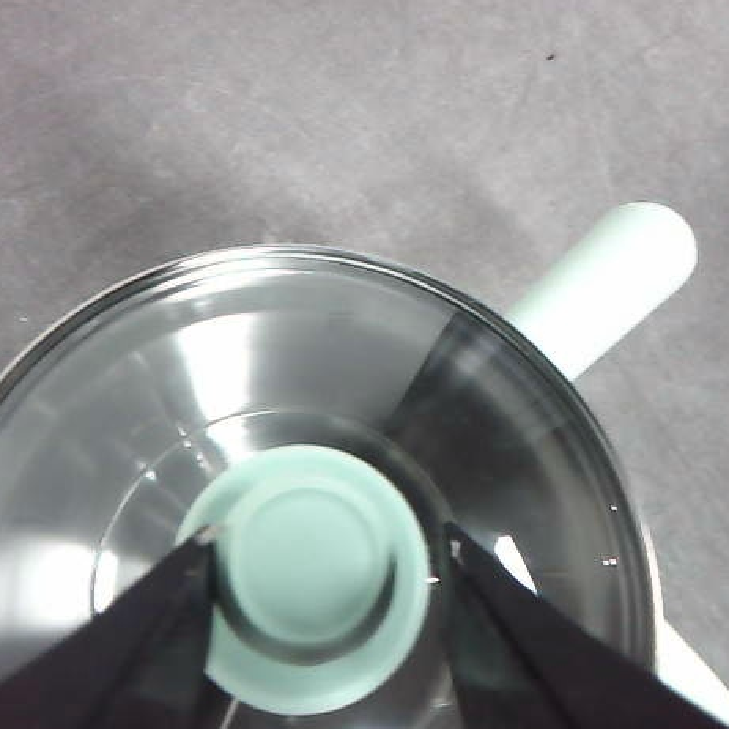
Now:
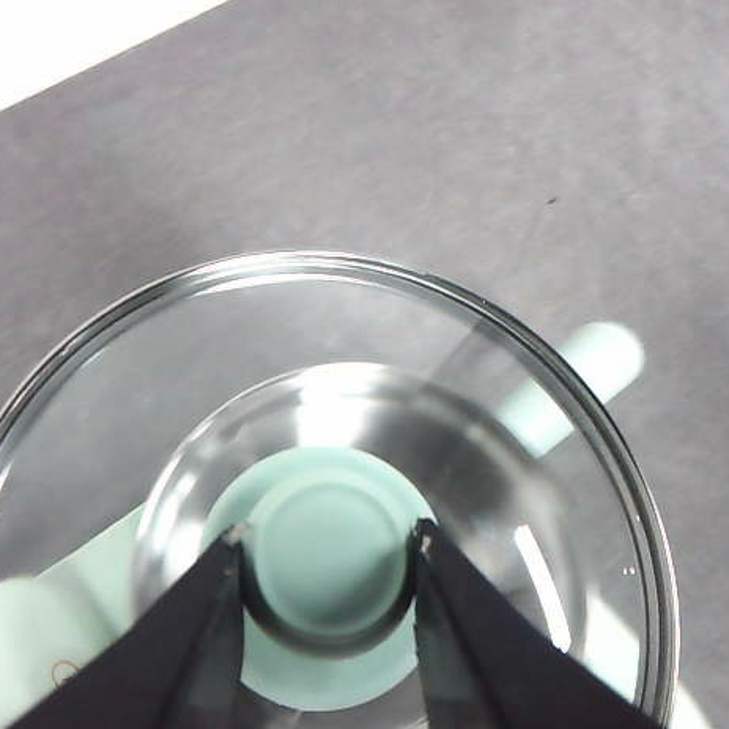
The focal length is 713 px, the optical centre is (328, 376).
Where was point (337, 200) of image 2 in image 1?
[276, 57]
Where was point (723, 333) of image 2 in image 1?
out of view
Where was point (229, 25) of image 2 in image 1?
out of view
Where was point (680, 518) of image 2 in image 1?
[709, 456]
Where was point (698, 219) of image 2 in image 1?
out of view
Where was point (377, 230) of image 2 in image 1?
[328, 96]
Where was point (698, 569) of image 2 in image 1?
out of view
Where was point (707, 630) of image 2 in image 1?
out of view
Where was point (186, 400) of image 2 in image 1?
hidden
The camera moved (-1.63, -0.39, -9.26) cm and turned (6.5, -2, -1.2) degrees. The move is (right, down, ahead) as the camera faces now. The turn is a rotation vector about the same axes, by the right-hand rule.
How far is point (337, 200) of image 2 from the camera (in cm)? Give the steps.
Match in image 1: (276, 57)
Lens distortion: small
With the camera's turn undone = (276, 57) rotated by (-6.5, 2, 1.2) degrees = (308, 150)
Parallax in y = 150 - 200 = -50 px
Pixels from centre = 150 - 376 = -226 px
Depth = (focal length * move down - pixels from centre * move ahead) / parallax = (713 * (-0.39) - (-226) * (-9.26)) / (-50) = (-278.07 - 2092.76) / (-50) = -2370.83 / (-50) = 47.4 cm
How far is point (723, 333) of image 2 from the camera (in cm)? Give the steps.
Match in image 1: out of view, so can't triangulate
Estimated depth: about 45.2 cm
